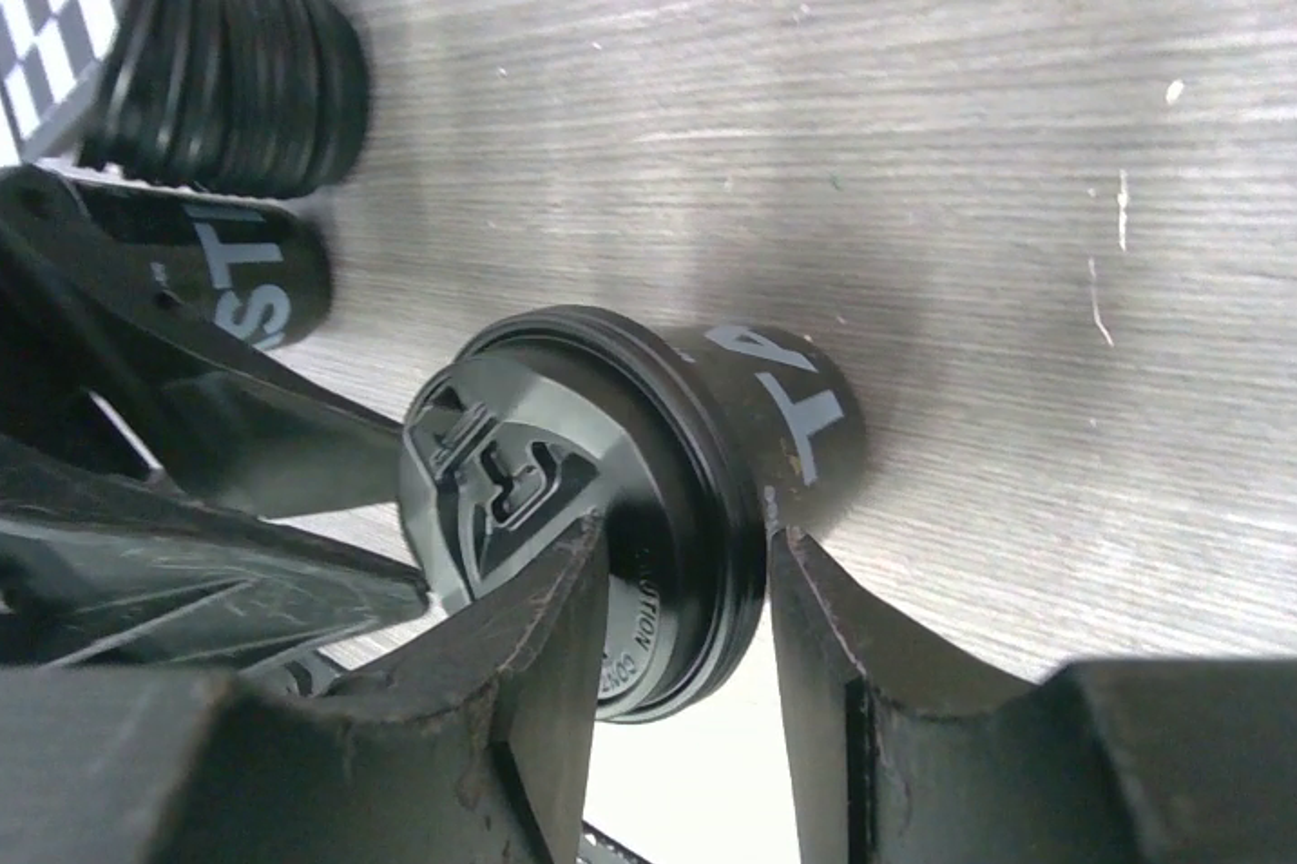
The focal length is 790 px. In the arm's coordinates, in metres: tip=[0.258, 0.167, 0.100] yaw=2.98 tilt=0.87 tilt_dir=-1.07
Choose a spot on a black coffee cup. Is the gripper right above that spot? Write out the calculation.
Black coffee cup: pixel (683, 430)
Where the gripper would land: (688, 539)
Offset right in the picture ~ 0.003 m
Offset up in the picture ~ 0.023 m
Picture right, in the arm's axes = (cos(yaw), sin(yaw)) = (cos(2.98), sin(2.98)) = (-0.987, 0.161)
Picture up, in the arm's axes = (-sin(yaw), cos(yaw)) = (-0.161, -0.987)
Move = offset right * picture right + offset up * picture up = 0.003 * (-0.987, 0.161) + 0.023 * (-0.161, -0.987) = (-0.007, -0.022) m
Target = tip + move = (0.258, 0.167) + (-0.007, -0.022) = (0.251, 0.145) m
Distance to move = sqrt((-0.007)**2 + (-0.022)**2) = 0.023 m
Lined up (within 0.02 m)? 0.023 >= 0.02, so no
